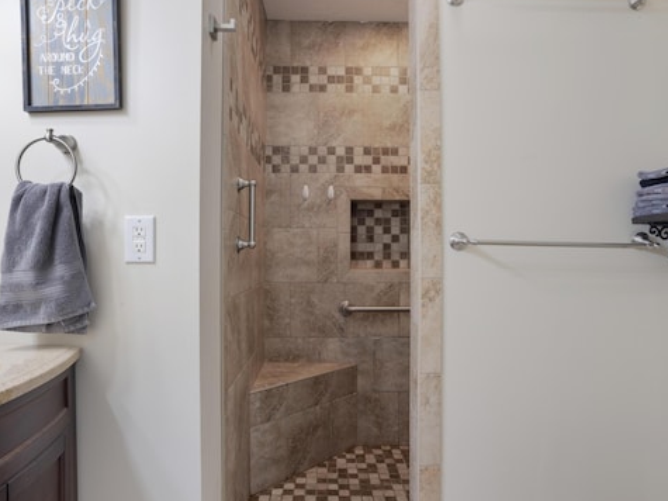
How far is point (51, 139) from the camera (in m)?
1.258
